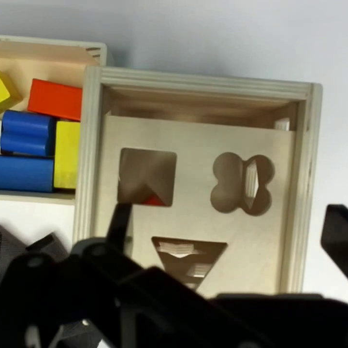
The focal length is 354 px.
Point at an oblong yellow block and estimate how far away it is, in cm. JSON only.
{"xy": [67, 154], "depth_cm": 31.0}
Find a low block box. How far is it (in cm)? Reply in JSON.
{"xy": [22, 39], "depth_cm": 28.2}
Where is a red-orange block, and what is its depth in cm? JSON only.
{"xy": [54, 100], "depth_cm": 31.0}
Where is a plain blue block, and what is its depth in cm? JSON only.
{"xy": [19, 172], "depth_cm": 31.4}
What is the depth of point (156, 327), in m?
0.084
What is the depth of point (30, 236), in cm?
35.0
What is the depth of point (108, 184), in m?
0.192
